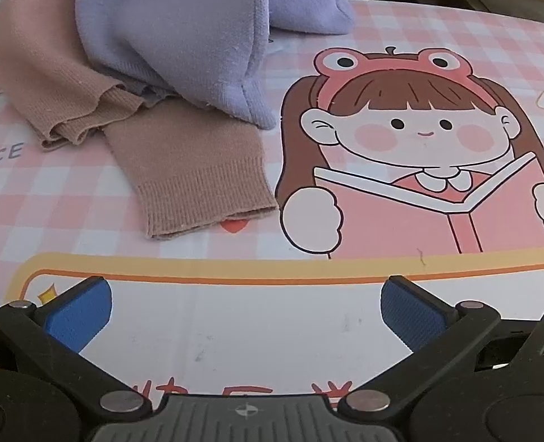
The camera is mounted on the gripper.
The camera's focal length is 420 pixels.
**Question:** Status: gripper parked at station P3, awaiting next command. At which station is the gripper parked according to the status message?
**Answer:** The gripper is parked at station P3.

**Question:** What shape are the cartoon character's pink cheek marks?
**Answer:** Rounded ovals

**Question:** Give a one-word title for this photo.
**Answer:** Laundry

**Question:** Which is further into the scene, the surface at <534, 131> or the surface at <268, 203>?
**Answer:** The surface at <534, 131>

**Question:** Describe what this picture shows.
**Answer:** A gripper with blue pads is over a pink and white checked surface printed with a cartoon girl holding a book, with brown and bluish-purple fabric lying at the upper left.

